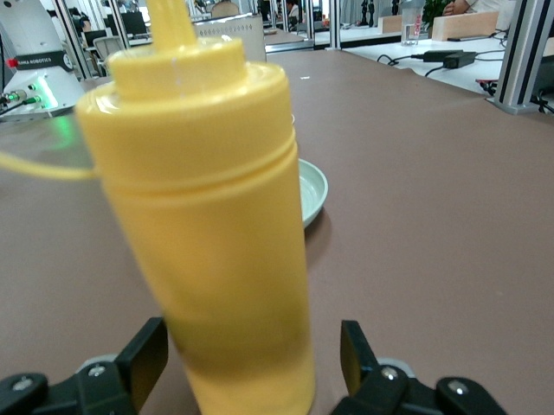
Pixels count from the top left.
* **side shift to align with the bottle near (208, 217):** Left by 9 mm.
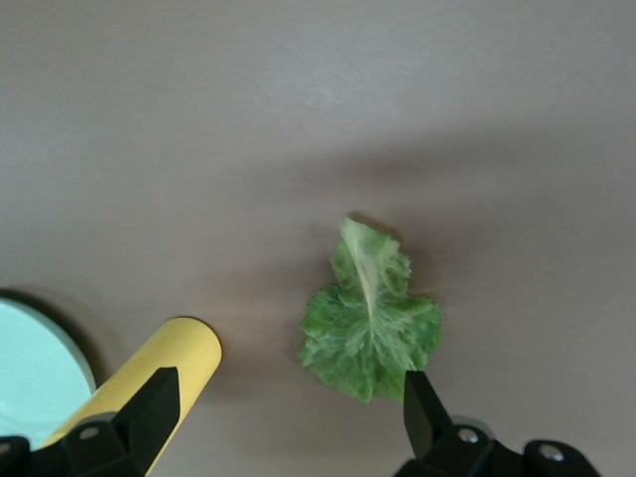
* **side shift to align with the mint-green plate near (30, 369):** Left by 285 mm.
